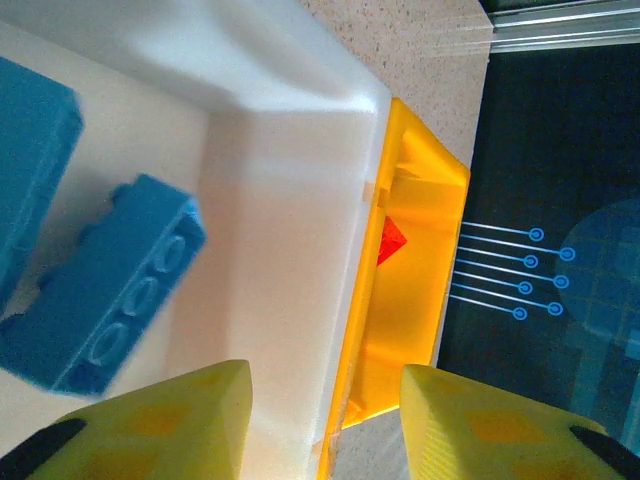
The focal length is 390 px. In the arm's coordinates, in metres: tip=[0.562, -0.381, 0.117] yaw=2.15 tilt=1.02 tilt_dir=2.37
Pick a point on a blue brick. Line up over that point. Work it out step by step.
Blue brick: pixel (70, 344)
Spot straight below the gripper: (110, 292)
Offset right in the picture ~ -0.030 m
Offset up in the picture ~ 0.005 m, after correcting for the viewing angle (in raw pixels, the point is below the landing spot)
Picture right, in the arm's axes = (cos(yaw), sin(yaw)) = (cos(2.15), sin(2.15)) = (-0.547, 0.837)
Picture up, in the arm's axes = (-sin(yaw), cos(yaw)) = (-0.837, -0.547)
Move = offset right * picture right + offset up * picture up = -0.030 * (-0.547, 0.837) + 0.005 * (-0.837, -0.547) = (0.012, -0.028) m
Goal = tip + move = (0.562, -0.381) + (0.012, -0.028) = (0.574, -0.409) m
Distance to move = sqrt(0.012**2 + (-0.028)**2) = 0.030 m
Lined up to begin with (within 0.02 m)? 0.030 >= 0.02, so no
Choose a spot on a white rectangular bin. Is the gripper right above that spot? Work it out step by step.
White rectangular bin: pixel (234, 100)
Spot straight below the gripper: (110, 292)
Offset right in the picture ~ 0.039 m
Offset up in the picture ~ 0.067 m
Picture right, in the arm's axes = (cos(yaw), sin(yaw)) = (cos(2.15), sin(2.15)) = (-0.547, 0.837)
Picture up, in the arm's axes = (-sin(yaw), cos(yaw)) = (-0.837, -0.547)
Move = offset right * picture right + offset up * picture up = 0.039 * (-0.547, 0.837) + 0.067 * (-0.837, -0.547) = (-0.077, -0.004) m
Goal = tip + move = (0.562, -0.381) + (-0.077, -0.004) = (0.485, -0.385) m
Distance to move = sqrt((-0.077)**2 + (-0.004)**2) = 0.077 m
Lined up (within 0.02 m)? 0.077 >= 0.02, so no
